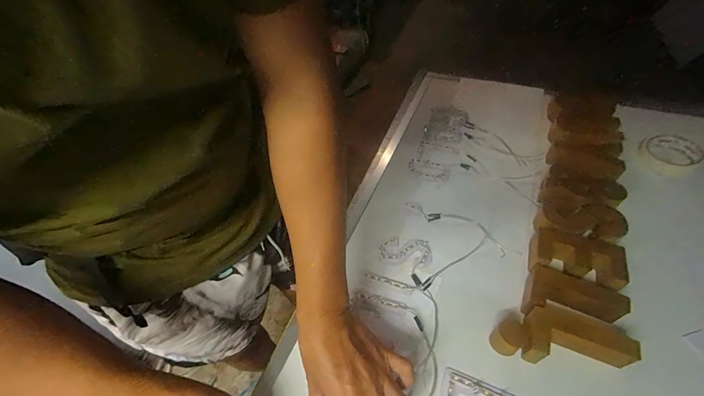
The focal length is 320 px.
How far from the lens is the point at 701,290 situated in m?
0.439

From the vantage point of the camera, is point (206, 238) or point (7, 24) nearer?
point (7, 24)

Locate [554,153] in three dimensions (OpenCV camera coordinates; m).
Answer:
(0.400, -0.089, 0.625)

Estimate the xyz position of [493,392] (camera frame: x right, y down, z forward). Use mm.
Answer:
(166, 229, 372)

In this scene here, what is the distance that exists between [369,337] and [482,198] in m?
0.342

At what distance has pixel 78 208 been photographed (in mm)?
265

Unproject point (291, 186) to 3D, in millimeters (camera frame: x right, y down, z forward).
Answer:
(-64, -13, 335)

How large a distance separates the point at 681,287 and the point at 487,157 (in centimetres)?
33.6

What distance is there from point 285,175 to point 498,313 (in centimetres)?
33.9

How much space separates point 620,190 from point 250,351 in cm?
88.7

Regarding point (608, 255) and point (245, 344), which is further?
point (245, 344)

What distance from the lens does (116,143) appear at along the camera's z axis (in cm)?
24.7

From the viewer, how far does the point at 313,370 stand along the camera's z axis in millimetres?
333

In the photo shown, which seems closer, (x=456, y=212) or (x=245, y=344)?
(x=456, y=212)

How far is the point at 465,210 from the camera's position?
549 millimetres

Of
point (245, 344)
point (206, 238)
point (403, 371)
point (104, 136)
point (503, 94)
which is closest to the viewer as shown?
point (104, 136)

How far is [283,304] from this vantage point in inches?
48.50

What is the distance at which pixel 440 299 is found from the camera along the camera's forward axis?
452 mm

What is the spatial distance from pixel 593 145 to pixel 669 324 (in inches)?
12.42

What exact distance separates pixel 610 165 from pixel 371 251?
46.1 centimetres

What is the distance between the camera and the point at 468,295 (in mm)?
452

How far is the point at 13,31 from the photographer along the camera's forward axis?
0.500 feet

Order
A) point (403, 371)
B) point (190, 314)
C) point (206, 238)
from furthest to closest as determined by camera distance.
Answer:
point (190, 314) → point (206, 238) → point (403, 371)
